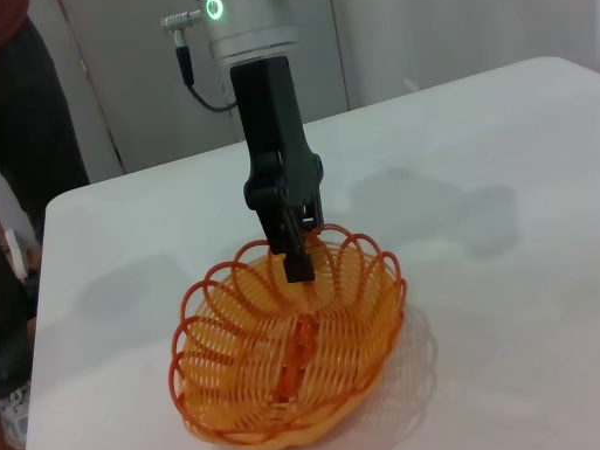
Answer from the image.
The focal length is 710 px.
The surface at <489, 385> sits 41.4 centimetres from the camera.
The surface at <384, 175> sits 65.7 centimetres from the camera.
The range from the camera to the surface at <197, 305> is 52.5 centimetres.
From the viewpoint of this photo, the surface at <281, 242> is 44.3 centimetres away.
